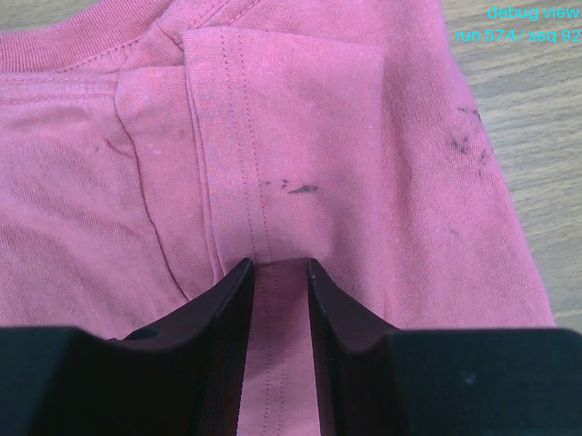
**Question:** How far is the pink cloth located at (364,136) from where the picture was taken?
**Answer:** 15 cm

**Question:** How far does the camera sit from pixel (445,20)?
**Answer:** 15 cm

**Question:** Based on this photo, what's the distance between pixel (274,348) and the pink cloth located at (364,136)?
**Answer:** 10 cm

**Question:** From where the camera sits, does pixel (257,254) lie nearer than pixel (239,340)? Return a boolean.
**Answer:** false

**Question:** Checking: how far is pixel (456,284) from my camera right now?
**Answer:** 16 cm

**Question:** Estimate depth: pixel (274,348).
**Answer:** 15 cm

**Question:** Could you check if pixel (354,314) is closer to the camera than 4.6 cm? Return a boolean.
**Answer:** false

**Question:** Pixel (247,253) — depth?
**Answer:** 15 cm

